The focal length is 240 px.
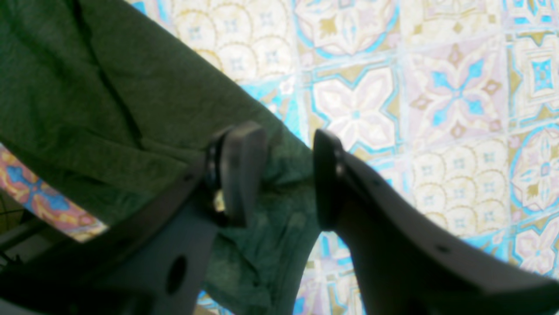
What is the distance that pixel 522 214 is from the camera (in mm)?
225

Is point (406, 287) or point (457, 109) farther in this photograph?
point (457, 109)

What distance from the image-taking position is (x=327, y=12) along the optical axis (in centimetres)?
18.7

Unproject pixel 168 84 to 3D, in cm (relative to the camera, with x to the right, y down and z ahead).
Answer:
(-8.7, -5.7, 18.7)

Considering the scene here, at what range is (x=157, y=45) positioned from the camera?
179mm

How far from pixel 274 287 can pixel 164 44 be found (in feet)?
0.719

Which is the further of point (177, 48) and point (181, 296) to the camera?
point (177, 48)

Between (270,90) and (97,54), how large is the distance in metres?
0.133

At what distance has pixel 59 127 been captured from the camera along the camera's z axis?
0.601 ft

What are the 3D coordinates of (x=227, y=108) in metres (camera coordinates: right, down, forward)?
(-0.041, -0.039, 0.188)

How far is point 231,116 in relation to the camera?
0.615 ft

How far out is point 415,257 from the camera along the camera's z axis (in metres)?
0.055

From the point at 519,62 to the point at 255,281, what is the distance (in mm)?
296

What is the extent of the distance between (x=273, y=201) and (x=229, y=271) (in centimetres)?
7.2

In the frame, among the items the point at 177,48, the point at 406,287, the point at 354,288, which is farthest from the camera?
the point at 354,288

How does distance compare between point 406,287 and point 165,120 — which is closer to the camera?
point 406,287

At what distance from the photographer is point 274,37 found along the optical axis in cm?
18.8

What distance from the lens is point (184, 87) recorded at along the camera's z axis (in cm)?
18.8

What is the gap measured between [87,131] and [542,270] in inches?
17.35

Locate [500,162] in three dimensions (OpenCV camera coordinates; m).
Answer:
(0.200, 0.004, 0.215)

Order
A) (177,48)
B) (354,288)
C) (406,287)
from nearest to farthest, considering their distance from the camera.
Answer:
(406,287) < (177,48) < (354,288)

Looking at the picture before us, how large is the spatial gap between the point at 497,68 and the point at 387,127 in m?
0.106

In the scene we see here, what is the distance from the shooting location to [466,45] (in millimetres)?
196
